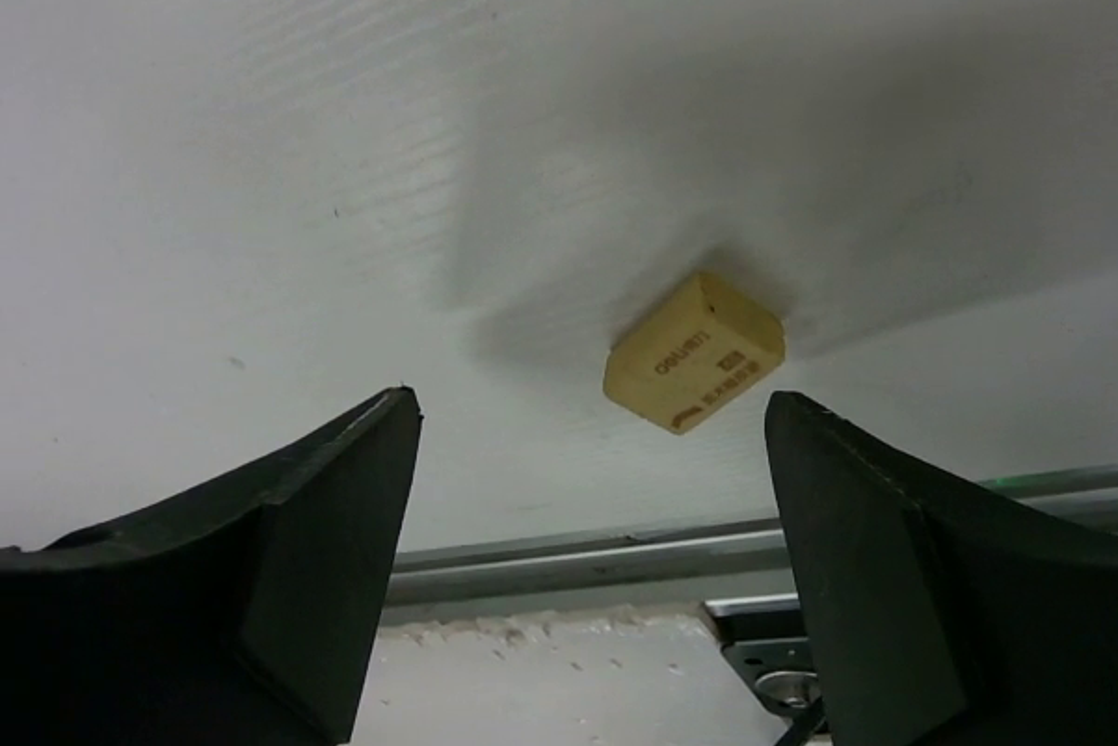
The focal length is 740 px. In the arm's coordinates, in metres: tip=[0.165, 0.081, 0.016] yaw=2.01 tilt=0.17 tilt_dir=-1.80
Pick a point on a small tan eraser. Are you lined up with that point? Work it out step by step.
Small tan eraser: pixel (709, 343)
Where the gripper would land: (597, 361)
Offset right in the picture ≈ 0.023 m
Offset up in the picture ≈ 0.018 m
Picture right, in the arm's axes = (cos(yaw), sin(yaw)) = (cos(2.01), sin(2.01)) = (-0.425, 0.905)
Picture up, in the arm's axes = (-sin(yaw), cos(yaw)) = (-0.905, -0.425)
Move = offset right × picture right + offset up × picture up = 0.023 × (-0.425, 0.905) + 0.018 × (-0.905, -0.425) = (-0.026, 0.013) m
New position = tip + move = (0.165, 0.081) + (-0.026, 0.013) = (0.139, 0.094) m
Length of the move = √((-0.026)² + 0.013²) = 0.029 m
Lined up (within 0.02 m)? 0.029 ≥ 0.02, so no
